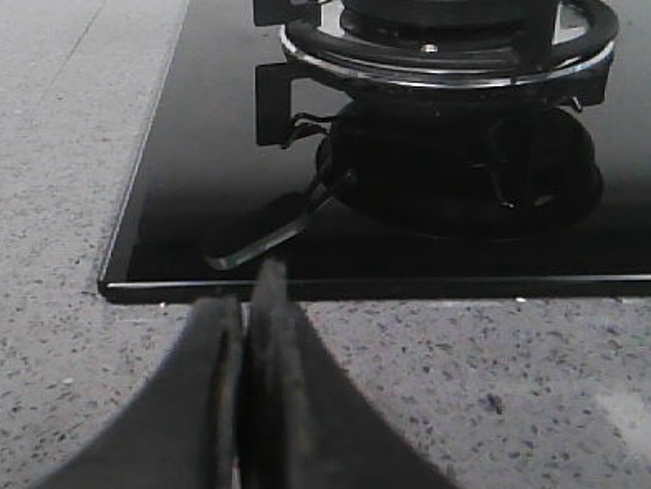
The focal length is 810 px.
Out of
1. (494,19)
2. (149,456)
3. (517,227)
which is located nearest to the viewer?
(149,456)

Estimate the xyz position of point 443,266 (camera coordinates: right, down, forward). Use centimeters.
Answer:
(3.6, 0.6, 25.6)

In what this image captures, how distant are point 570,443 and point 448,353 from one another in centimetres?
3.9

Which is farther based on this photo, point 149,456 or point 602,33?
point 602,33

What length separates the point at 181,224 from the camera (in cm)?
27.6

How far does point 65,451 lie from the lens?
0.194 meters

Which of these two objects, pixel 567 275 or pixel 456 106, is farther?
pixel 456 106

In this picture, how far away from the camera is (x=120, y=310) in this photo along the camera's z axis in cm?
24.0

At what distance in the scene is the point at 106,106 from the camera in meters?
0.375

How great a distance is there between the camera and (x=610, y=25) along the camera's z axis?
425 mm

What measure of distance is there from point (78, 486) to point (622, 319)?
20.0 centimetres

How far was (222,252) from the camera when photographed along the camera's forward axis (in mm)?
261

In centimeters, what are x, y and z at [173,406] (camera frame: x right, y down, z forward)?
(-1.6, 1.7, 8.7)

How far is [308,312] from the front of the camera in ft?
0.788

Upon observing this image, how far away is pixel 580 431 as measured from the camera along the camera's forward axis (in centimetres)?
20.2

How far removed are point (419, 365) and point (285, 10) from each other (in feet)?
0.833

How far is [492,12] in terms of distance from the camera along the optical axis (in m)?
0.389

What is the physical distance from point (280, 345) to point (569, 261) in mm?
175

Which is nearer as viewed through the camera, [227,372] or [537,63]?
[227,372]

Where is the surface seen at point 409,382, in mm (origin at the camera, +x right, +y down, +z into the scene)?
(21, 35, 216)

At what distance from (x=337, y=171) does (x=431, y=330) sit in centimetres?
9.5

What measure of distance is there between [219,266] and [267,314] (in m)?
0.144

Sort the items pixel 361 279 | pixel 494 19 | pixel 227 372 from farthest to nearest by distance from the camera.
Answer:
1. pixel 494 19
2. pixel 361 279
3. pixel 227 372
